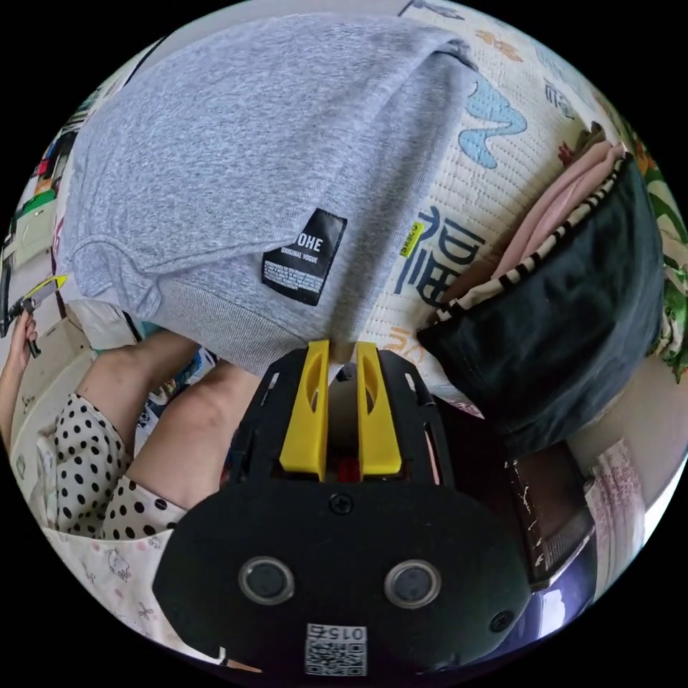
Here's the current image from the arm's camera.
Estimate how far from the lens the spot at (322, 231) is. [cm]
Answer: 14
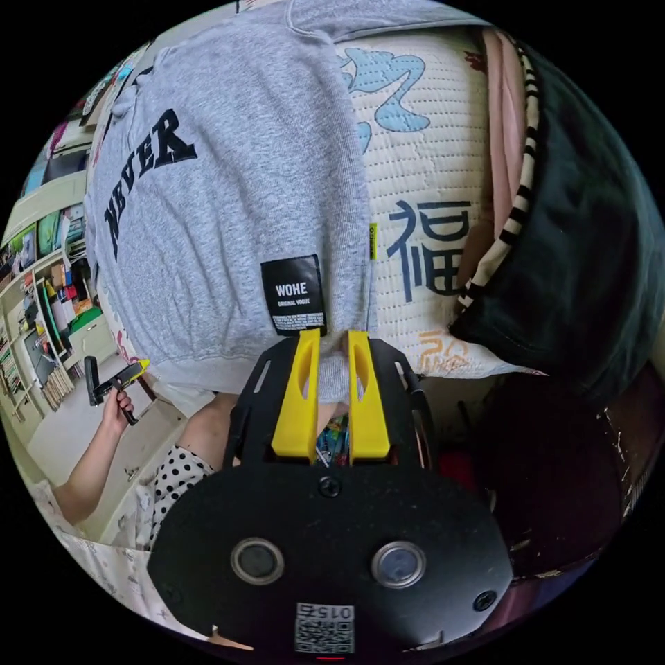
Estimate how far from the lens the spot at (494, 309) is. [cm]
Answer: 12
